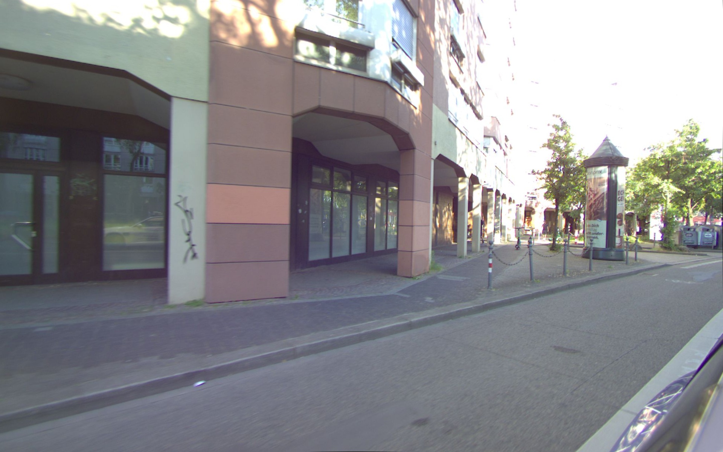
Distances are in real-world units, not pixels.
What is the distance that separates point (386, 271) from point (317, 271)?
1.80 meters

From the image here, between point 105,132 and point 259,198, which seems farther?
point 105,132

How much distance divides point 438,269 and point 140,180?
7713 millimetres

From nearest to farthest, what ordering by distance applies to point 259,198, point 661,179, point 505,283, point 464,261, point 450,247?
point 259,198
point 505,283
point 464,261
point 450,247
point 661,179

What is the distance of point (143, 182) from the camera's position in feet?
26.1

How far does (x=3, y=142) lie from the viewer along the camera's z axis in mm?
8951

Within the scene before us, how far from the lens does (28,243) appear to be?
23.2 feet

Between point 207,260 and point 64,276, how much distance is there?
11.9ft

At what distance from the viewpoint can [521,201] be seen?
121 feet

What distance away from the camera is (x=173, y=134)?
575cm

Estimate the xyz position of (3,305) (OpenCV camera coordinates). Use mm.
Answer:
(-5205, 1187, 5503)

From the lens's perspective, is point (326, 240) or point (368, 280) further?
point (326, 240)

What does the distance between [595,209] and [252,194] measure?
631 inches

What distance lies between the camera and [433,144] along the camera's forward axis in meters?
10.7

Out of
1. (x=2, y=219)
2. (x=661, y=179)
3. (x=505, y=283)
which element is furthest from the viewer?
(x=661, y=179)

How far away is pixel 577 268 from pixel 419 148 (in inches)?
282

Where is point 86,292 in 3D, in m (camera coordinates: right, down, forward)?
(-4.66, 1.17, 6.45)

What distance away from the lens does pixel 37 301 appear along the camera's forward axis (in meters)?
5.76

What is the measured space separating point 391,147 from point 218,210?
4.94 meters

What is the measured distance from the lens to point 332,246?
438 inches

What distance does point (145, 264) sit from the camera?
8.05m

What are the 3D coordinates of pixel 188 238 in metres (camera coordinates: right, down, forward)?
(-2.63, 0.25, 5.86)

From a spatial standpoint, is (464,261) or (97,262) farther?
(464,261)
